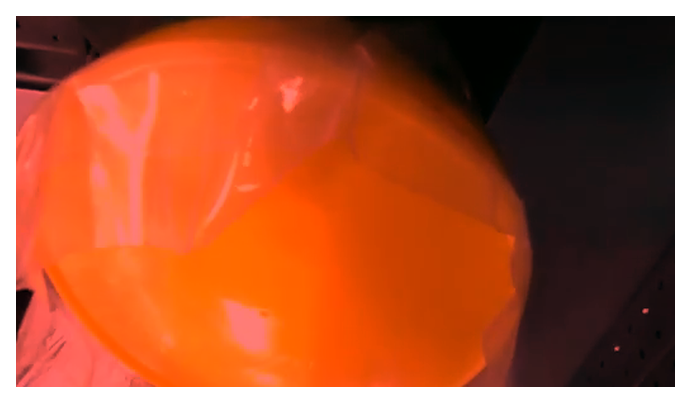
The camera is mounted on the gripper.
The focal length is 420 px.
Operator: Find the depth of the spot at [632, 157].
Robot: 25.9 cm
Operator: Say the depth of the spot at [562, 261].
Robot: 31.7 cm
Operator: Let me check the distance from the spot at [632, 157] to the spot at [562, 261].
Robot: 9.5 cm
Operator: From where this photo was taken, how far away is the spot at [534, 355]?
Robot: 39.3 cm
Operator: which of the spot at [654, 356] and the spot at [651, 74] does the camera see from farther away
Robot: the spot at [654, 356]
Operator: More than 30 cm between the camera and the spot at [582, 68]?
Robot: no
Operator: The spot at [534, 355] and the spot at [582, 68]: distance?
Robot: 28.1 cm
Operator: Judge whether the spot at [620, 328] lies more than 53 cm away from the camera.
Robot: no
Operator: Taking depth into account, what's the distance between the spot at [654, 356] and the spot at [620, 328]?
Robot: 3.9 cm
